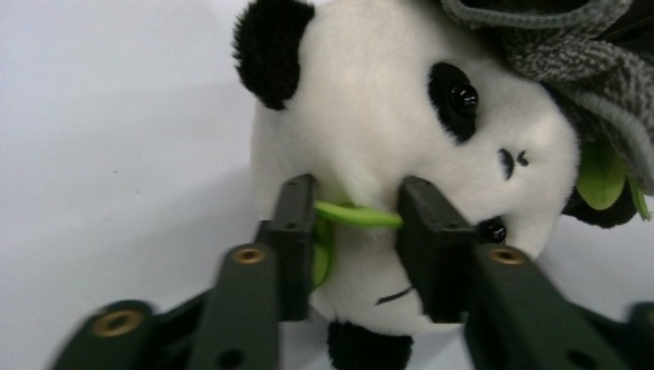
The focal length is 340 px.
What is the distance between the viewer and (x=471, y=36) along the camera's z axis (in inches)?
4.59

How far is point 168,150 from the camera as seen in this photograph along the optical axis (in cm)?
17.5

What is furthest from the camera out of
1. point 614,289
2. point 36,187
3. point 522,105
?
point 614,289

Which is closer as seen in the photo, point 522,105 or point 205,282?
point 522,105

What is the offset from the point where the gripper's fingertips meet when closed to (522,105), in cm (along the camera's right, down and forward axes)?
(5.8, -3.5, 0.2)

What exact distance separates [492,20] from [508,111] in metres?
0.031

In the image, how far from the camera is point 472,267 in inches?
2.69

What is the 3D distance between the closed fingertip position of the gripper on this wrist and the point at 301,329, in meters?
0.073

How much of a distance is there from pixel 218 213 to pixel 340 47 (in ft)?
0.334

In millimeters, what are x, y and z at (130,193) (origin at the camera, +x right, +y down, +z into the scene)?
(-92, 4, 155)

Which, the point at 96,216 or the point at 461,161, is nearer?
the point at 461,161

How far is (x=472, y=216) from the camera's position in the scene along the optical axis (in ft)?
0.328

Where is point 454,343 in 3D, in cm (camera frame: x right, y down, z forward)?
(6.8, 8.5, 17.9)

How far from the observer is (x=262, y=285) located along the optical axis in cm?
6.1

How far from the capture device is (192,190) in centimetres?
16.8

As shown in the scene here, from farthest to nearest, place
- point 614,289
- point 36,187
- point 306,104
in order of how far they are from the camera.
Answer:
1. point 614,289
2. point 36,187
3. point 306,104

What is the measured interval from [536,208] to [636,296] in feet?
0.846

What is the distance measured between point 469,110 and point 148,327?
0.106m

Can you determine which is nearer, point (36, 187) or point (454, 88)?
point (454, 88)

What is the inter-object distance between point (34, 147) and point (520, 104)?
0.202 m

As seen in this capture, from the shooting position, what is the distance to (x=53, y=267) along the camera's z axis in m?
0.128

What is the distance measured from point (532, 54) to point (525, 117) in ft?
0.070

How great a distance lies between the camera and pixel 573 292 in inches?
9.45

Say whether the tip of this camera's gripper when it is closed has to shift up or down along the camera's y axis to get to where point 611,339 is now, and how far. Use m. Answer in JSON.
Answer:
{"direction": "down", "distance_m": 0.019}

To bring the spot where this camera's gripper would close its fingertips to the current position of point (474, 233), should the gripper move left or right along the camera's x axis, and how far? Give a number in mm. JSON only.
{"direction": "right", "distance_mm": 22}

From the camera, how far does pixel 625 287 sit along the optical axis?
268 millimetres

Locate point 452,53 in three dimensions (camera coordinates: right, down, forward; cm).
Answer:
(4.0, -4.2, 10.7)
